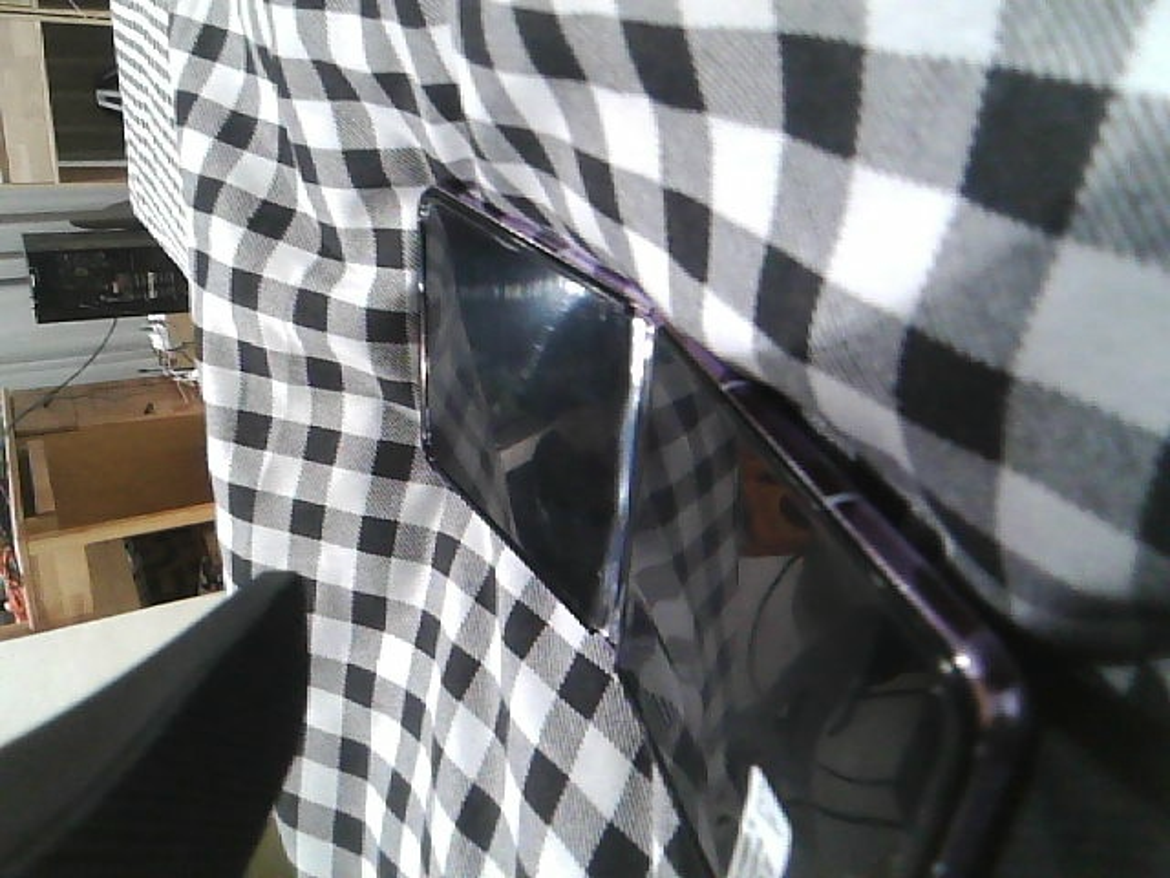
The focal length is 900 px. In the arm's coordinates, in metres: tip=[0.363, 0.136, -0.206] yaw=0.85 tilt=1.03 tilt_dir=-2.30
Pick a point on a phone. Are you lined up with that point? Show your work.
Phone: pixel (551, 421)
Going straight down, the gripper lands at: (727, 591)
Offset right in the picture ≈ -0.056 m
Offset up in the picture ≈ 0.007 m
Picture right, in the arm's axes = (cos(yaw), sin(yaw)) = (cos(0.85), sin(0.85)) = (0.660, 0.751)
Picture up, in the arm's axes = (-sin(yaw), cos(yaw)) = (-0.751, 0.660)
Move = offset right * picture right + offset up * picture up = -0.056 * (0.660, 0.751) + 0.007 * (-0.751, 0.660) = (-0.042, -0.037) m
New position = tip + move = (0.363, 0.136) + (-0.042, -0.037) = (0.321, 0.099) m
Distance to move = sqrt((-0.042)^2 + (-0.037)^2) = 0.056 m
Lined up (within 0.02 m)? 0.056 >= 0.02, so no
